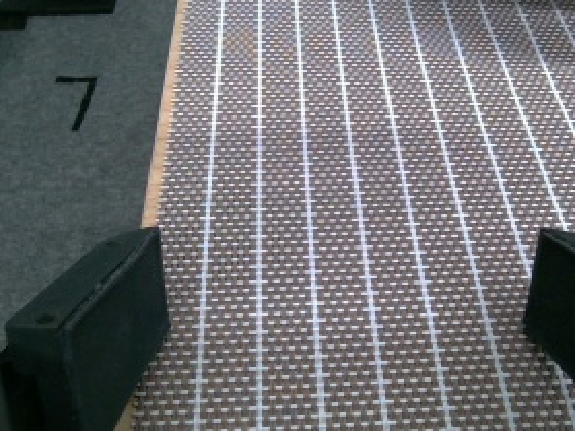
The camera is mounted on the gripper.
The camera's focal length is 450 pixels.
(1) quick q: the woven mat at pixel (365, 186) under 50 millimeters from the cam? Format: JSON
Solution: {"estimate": false}
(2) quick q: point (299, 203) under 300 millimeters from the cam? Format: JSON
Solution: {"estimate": true}
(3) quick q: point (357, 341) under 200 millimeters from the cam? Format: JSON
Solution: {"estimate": true}
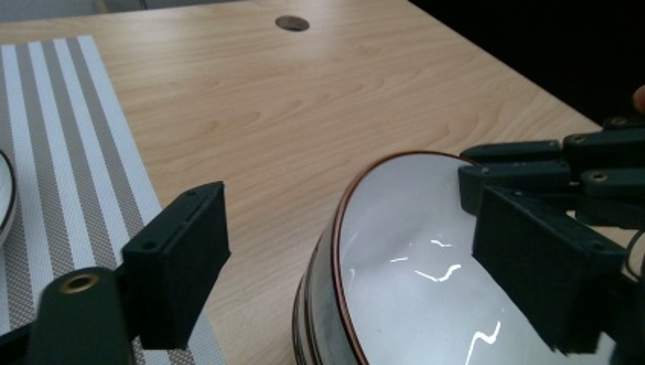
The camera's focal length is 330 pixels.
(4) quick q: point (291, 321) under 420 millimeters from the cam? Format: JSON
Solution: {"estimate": true}
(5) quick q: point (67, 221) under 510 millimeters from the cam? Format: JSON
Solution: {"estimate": true}
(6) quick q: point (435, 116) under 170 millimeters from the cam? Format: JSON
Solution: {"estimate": false}
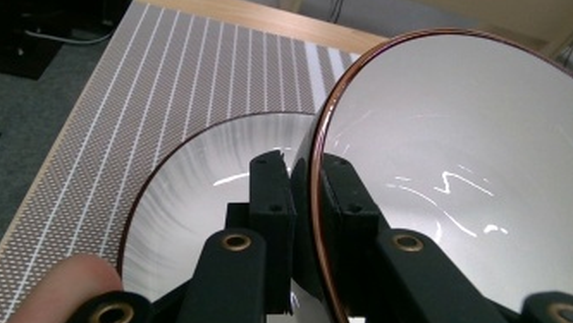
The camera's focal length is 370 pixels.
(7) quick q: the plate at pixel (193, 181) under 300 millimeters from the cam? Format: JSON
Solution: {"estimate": true}
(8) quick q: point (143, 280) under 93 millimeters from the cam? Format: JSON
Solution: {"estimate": false}
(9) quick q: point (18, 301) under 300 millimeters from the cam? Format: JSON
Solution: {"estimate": true}
